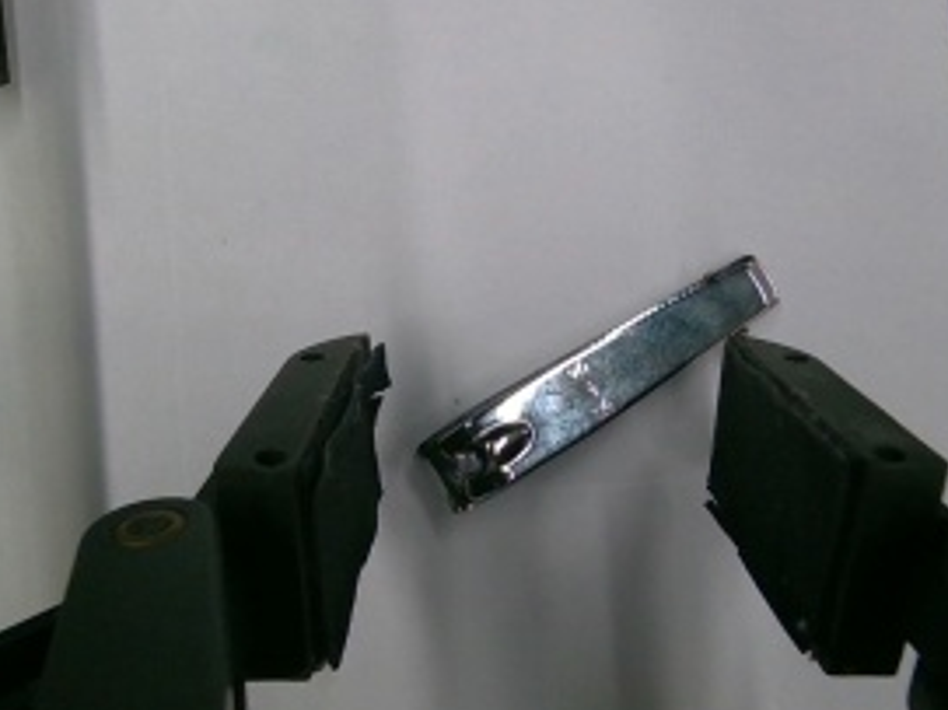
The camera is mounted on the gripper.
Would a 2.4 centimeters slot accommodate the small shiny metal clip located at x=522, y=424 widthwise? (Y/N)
Y

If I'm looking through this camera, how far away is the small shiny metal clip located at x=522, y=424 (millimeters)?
104 millimeters

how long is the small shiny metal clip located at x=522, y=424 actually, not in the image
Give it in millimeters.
56 millimeters

